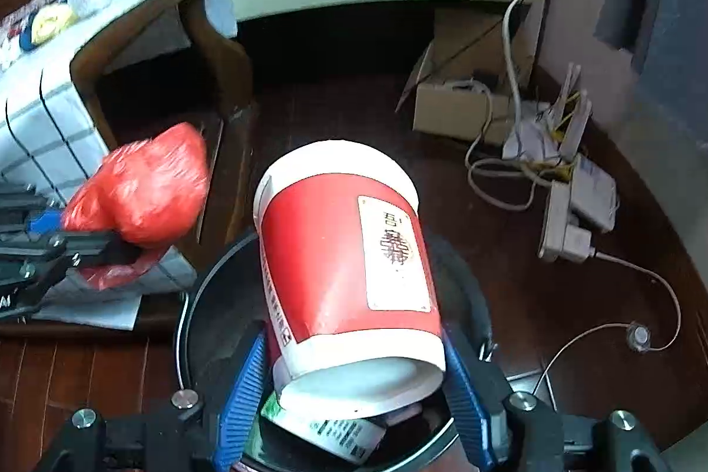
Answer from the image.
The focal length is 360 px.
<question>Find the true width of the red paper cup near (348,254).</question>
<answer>5.2 cm</answer>
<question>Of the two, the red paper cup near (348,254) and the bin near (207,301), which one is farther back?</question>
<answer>the bin</answer>
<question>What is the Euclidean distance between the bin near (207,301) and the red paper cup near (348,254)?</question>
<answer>22.9 cm</answer>
